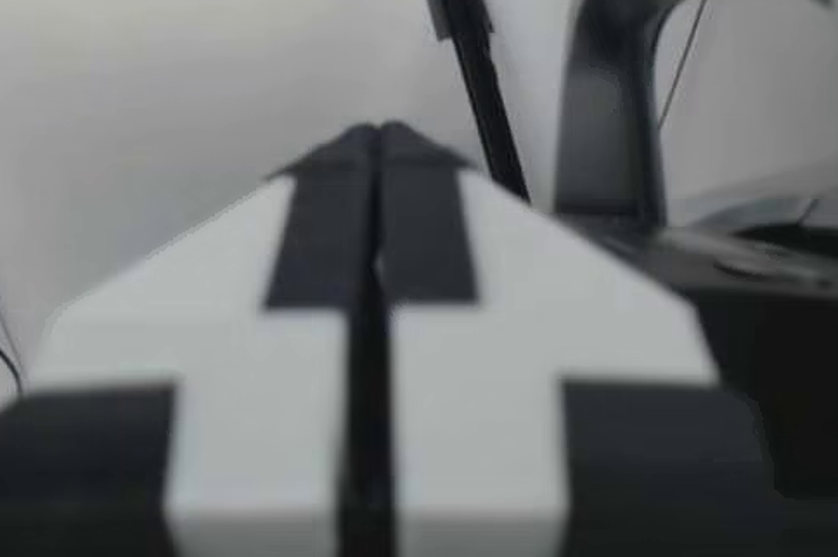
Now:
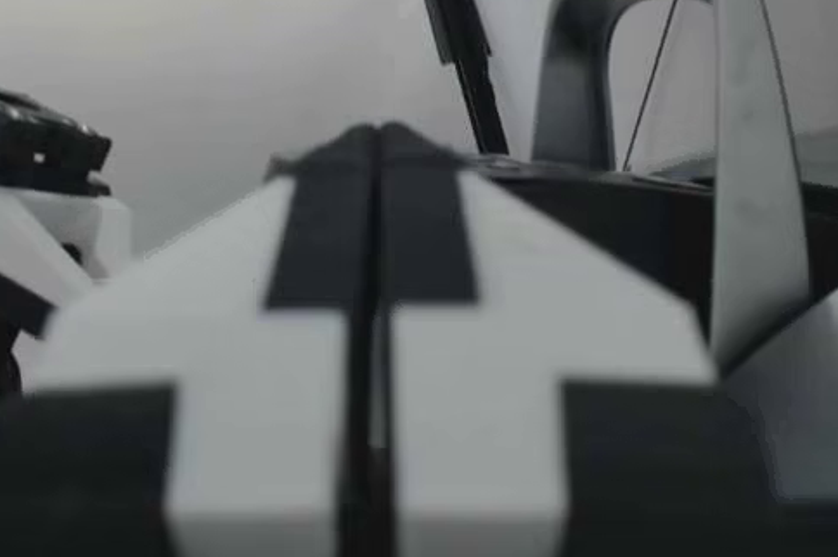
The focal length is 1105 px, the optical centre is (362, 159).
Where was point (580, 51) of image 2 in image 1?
[615, 55]
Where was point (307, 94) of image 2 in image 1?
[290, 73]
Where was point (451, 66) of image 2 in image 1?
[448, 43]
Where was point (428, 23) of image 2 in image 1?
out of view
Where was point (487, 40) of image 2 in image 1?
[489, 16]
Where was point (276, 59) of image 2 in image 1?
[256, 35]
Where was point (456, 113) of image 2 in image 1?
[454, 93]
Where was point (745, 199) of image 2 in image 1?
out of view
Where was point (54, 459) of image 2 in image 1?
on the gripper
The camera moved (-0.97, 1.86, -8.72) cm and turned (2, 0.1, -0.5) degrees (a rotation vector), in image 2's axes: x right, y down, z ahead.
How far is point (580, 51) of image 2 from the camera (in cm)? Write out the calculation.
Same point in image 1: (615, 55)
Lens distortion: small
Without the rotation = (615, 55) rotated by (-2, -0.1, 0.5) degrees = (613, 96)
Parallax in y = 96 - 51 = 45 px
Pixels from centre = 96 - 159 = -63 px
Depth = (focal length * move down - pixels from centre * move ahead) / parallax = (1105 * 1.86 - (-63) * (-8.72)) / 45 = (2055.3 - 549.36) / 45 = 1505.94 / 45 = 33.5 cm
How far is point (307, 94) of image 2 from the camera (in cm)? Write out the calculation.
Same point in image 1: (290, 73)
Lens distortion: small
Without the rotation = (290, 73) rotated by (-2, -0.1, 0.5) degrees = (289, 111)
Parallax in x = 289 - 307 = -18 px
Pixels from centre = 289 - 362 = -73 px
Depth = (focal length * move right - pixels from centre * move ahead) / parallax = (1105 * (-0.97) - (-73) * (-8.72)) / (-18) = (-1071.85 - 636.56) / (-18) = -1708.41 / (-18) = 94.9 cm
